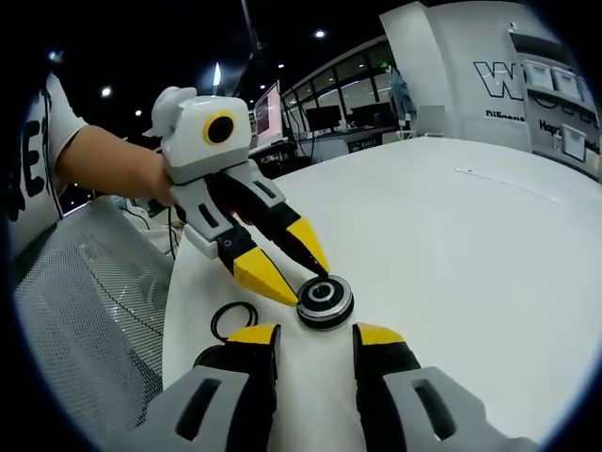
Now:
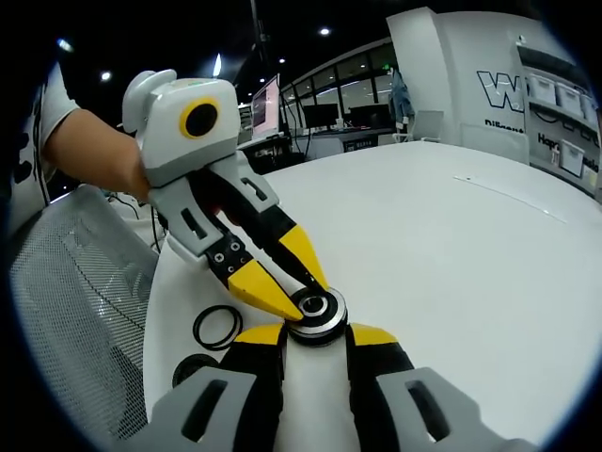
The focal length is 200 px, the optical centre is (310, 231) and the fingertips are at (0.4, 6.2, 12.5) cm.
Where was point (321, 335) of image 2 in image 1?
[328, 318]
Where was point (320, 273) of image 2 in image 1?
[323, 257]
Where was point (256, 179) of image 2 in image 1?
[266, 182]
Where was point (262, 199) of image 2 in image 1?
[272, 197]
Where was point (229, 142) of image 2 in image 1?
[244, 150]
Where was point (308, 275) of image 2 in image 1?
[312, 258]
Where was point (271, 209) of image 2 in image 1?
[279, 205]
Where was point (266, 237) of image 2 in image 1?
[276, 228]
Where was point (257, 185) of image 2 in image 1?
[267, 186]
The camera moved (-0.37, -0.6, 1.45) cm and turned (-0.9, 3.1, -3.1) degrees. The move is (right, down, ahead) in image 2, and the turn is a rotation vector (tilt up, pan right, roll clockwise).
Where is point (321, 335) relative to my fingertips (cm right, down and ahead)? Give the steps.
Match in image 1: (328, 318)
Lens distortion: too large to triangulate
Depth ≈ 11.2 cm
Right of the camera ≈ 0.7 cm
Down from the camera ≈ 6.4 cm
Offset = (right, down, depth) − fingertips = (0.7, 6.4, 11.2) − (0.4, 6.2, 12.5) = (0.3, 0.2, -1.3) cm
Is that point where the fingertips would close? yes
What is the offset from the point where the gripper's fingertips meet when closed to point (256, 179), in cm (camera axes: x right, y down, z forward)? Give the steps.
Match in image 1: (266, 182)
Lens distortion: small
Without the rotation = (266, 182) rotated by (0.9, -3.1, 3.1) degrees = (257, 175)
Parallax in y = 175 − 179 = -4 px, too small to triangulate
Depth ≈ 15.2 cm
Right of the camera ≈ -4.3 cm
Down from the camera ≈ -4.2 cm
Offset = (right, down, depth) − fingertips = (-4.3, -4.2, 15.2) − (0.4, 6.2, 12.5) = (-4.7, -10.4, 2.7) cm
Is that point where the fingertips would close? no
